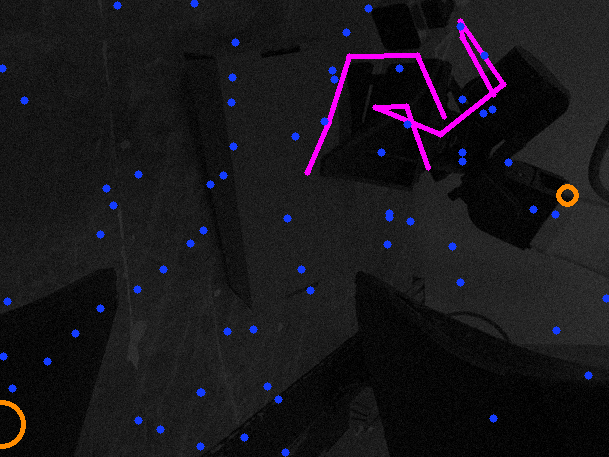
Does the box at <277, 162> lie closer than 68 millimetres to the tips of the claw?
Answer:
Nope.
